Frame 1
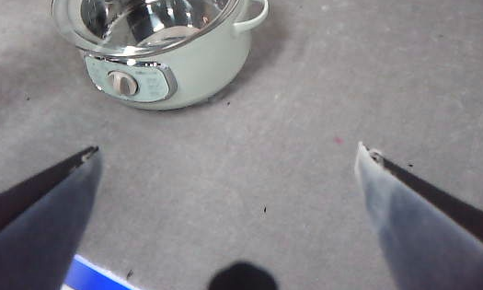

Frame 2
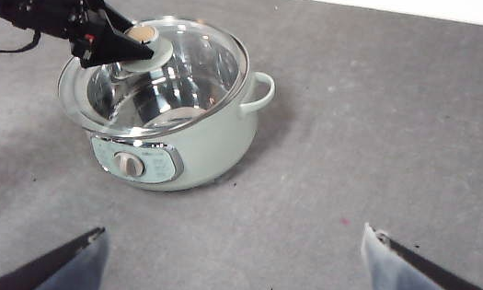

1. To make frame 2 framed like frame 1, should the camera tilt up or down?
Down
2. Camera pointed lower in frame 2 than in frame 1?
No
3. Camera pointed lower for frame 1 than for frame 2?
Yes
